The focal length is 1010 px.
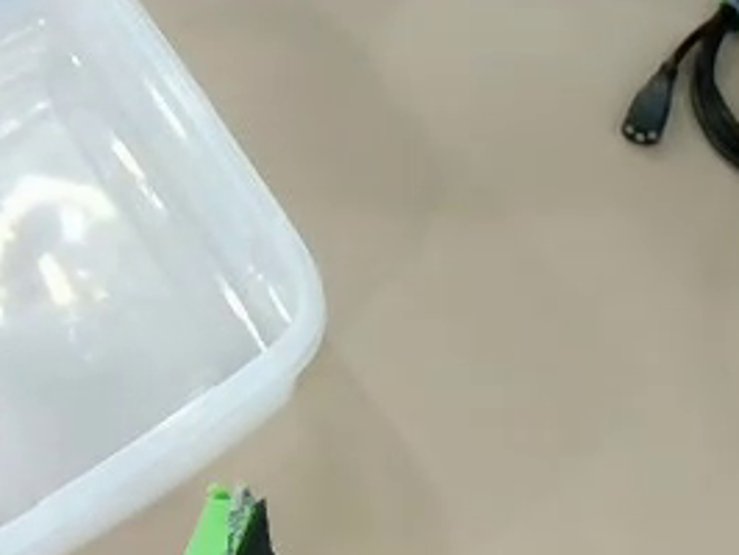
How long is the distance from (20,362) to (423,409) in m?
0.21

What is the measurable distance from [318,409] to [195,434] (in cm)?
12.3

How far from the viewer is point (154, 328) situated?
0.51m

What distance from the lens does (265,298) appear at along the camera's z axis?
1.719 feet

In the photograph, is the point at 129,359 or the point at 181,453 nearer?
the point at 181,453

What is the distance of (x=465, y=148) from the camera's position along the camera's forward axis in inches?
22.36

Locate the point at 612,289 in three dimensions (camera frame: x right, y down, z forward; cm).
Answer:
(13.0, 0.7, 53.1)

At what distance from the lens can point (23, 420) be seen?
492mm

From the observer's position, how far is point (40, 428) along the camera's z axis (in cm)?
49.0

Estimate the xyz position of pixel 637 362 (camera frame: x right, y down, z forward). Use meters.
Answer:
(0.139, 0.045, 0.513)

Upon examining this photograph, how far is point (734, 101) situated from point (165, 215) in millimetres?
345

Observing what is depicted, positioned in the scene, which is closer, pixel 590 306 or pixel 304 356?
pixel 304 356

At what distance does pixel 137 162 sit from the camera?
0.56m

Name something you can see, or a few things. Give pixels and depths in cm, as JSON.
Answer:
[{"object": "bin", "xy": [195, 117], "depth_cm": 44.9}]

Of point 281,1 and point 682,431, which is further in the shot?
point 281,1

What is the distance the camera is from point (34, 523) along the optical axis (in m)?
0.37

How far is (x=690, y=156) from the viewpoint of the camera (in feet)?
1.86

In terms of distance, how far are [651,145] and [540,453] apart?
7.79 inches
